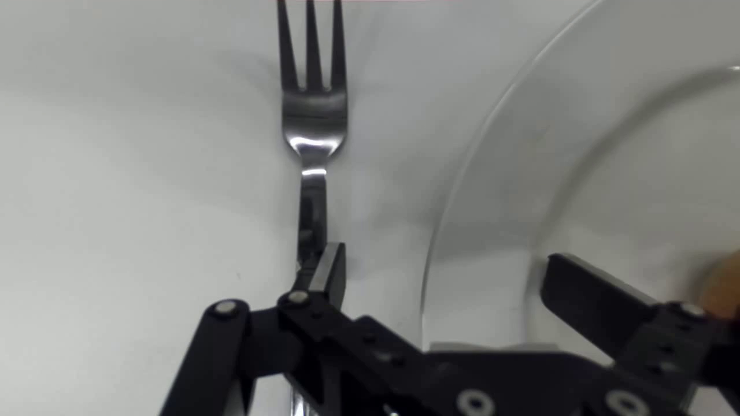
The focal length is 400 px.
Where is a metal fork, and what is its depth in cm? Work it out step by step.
Pixel: (314, 104)
Endpoints: (290, 145), (342, 142)
Apparent size = √((342 − 290)² + (145 − 142)²) = 52 px
Real size ≈ 2.0 cm
Distance from the camera = focal length × real size / apparent size = 400 × 2.0 / 52 = 15.4 cm
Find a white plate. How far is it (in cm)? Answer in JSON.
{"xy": [597, 177], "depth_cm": 15.8}
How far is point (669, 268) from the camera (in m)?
0.17
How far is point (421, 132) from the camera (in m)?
0.15
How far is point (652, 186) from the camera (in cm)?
16.0
